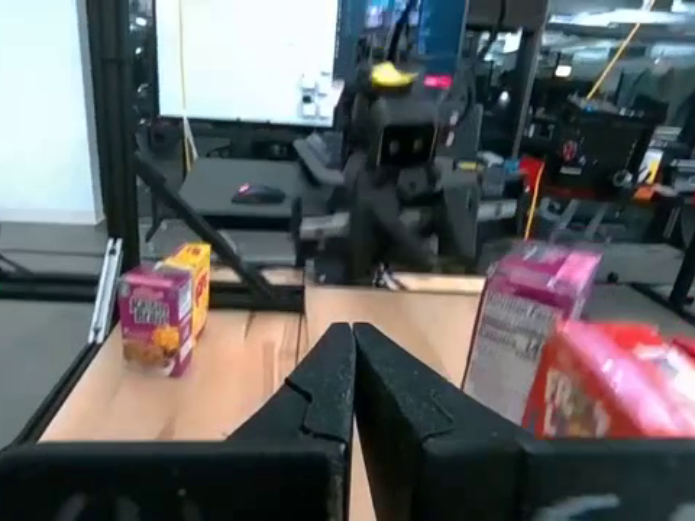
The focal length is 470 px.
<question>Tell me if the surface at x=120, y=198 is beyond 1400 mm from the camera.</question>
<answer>No</answer>
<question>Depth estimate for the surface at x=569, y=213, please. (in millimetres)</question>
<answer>About 3544 mm from the camera.</answer>
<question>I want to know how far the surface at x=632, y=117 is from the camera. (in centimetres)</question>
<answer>Approximately 226.3 cm.</answer>
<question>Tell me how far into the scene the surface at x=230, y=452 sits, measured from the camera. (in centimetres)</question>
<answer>I'd say 3.4 cm.</answer>
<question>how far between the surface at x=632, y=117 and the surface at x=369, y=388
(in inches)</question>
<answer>I get 103.7 in.</answer>
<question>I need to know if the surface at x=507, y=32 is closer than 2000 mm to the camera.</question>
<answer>No</answer>
